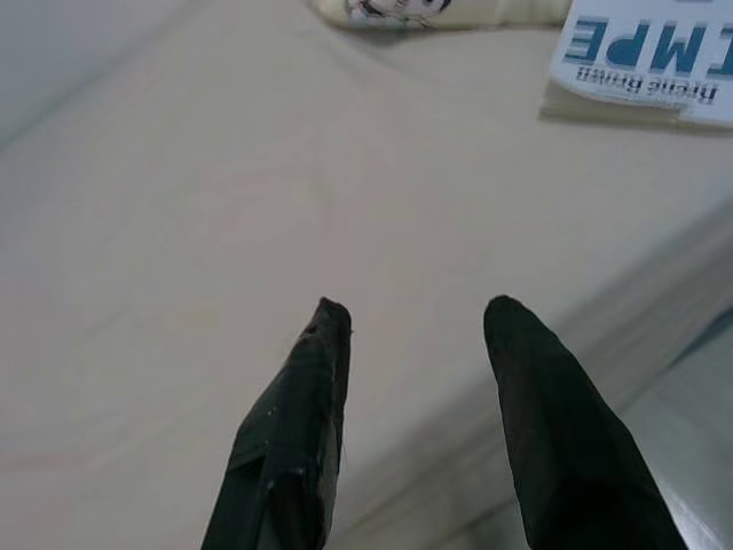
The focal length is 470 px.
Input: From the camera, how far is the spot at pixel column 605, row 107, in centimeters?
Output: 39.6
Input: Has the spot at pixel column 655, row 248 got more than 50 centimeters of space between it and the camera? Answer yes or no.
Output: no
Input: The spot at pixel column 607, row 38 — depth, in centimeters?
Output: 38.5
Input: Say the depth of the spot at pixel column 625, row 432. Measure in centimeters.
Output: 6.7
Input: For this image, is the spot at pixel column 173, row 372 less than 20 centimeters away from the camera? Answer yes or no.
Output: no
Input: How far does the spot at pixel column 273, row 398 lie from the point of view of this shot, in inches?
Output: 2.8
